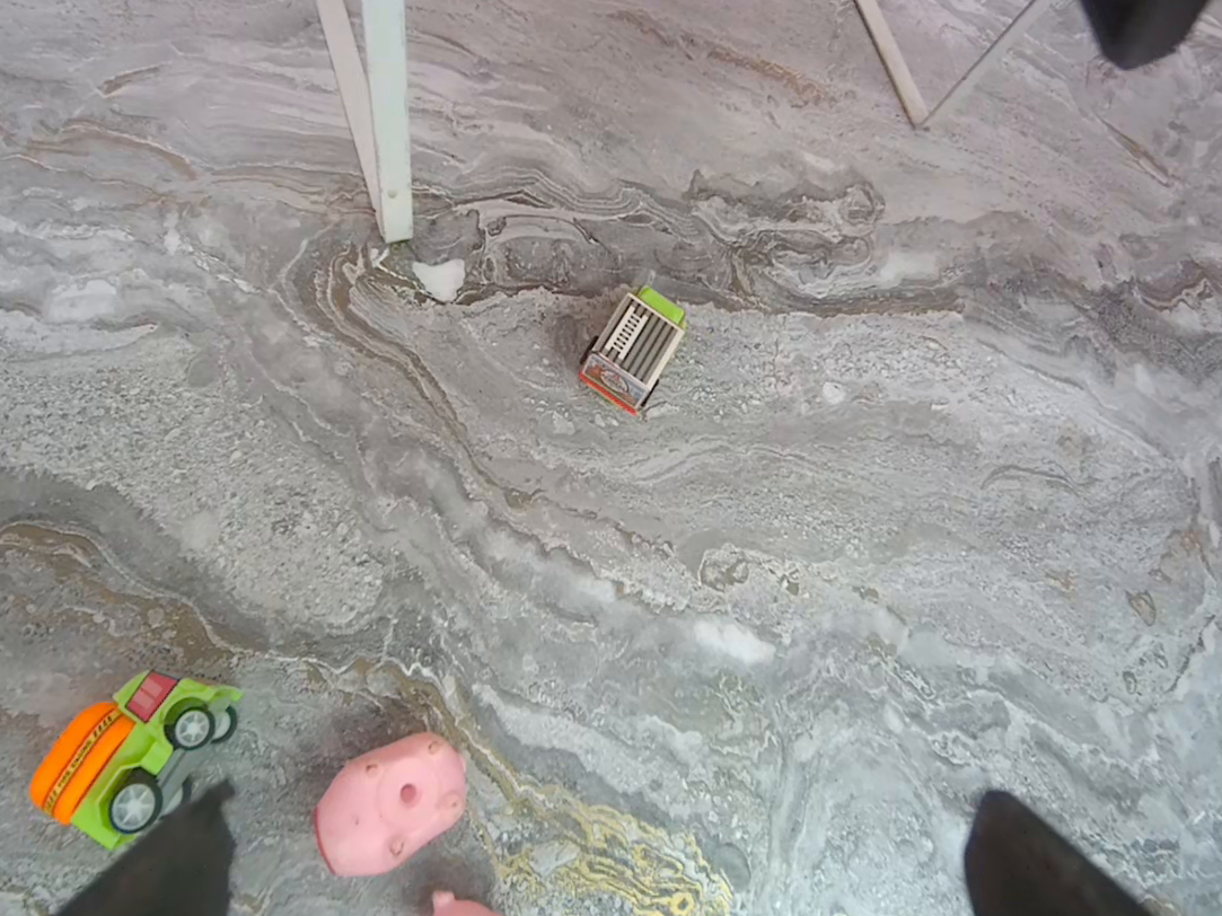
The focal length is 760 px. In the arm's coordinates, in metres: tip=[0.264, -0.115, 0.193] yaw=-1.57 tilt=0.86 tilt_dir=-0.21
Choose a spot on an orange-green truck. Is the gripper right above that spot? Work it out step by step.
Orange-green truck: pixel (134, 758)
Going straight down, the gripper lands at: (471, 756)
Gap right in the picture ≈ -0.098 m
Gap up in the picture ≈ 0.002 m
Picture right, in the arm's axes = (cos(yaw), sin(yaw)) = (cos(-1.57), sin(-1.57)) = (0.001, -1.000)
Picture up, in the arm's axes = (-sin(yaw), cos(yaw)) = (1.000, 0.001)
Move = gap right · picture right + gap up · picture up = -0.098 · (0.001, -1.000) + 0.002 · (1.000, 0.001) = (0.002, 0.098) m
Target = tip + move = (0.264, -0.115) + (0.002, 0.098) = (0.266, -0.017) m
Length of the move = √(0.002² + 0.098²) = 0.098 m
Lined up (within 0.02 m)? 0.098 ≥ 0.02, so no
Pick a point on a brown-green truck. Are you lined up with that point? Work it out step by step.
Brown-green truck: pixel (633, 352)
Going straight down, the gripper lands at: (471, 756)
Gap right in the picture ≈ 0.048 m
Gap up in the picture ≈ 0.131 m
Picture right, in the arm's axes = (cos(yaw), sin(yaw)) = (cos(-1.57), sin(-1.57)) = (0.001, -1.000)
Picture up, in the arm's axes = (-sin(yaw), cos(yaw)) = (1.000, 0.001)
Move = gap right · picture right + gap up · picture up = 0.048 · (0.001, -1.000) + 0.131 · (1.000, 0.001) = (0.131, -0.048) m
Target = tip + move = (0.264, -0.115) + (0.131, -0.048) = (0.395, -0.163) m
Length of the move = √(0.131² + (-0.048)²) = 0.140 m
Lined up (within 0.02 m)? 0.140 ≥ 0.02, so no
